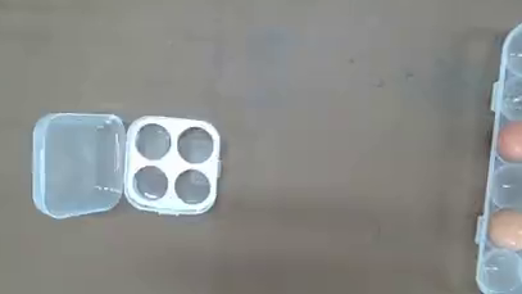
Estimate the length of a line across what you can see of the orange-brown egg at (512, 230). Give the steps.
Physical size ≈ 4.1 cm
Opposite edges: (512, 211), (512, 249)
Size in pixels = 249 − 211 = 38 px
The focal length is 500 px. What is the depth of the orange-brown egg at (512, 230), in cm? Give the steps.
Depth = focal length × physical size ÷ size in pixels = 500 × 4.1 ÷ 38 = 53.9 cm
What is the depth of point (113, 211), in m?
0.585
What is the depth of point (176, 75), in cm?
56.0
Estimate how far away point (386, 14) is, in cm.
54.1
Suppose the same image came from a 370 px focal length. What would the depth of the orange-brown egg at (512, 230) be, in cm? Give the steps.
Depth = focal length × physical size ÷ size in pixels = 370 × 4.1 ÷ 38 = 39.9 cm
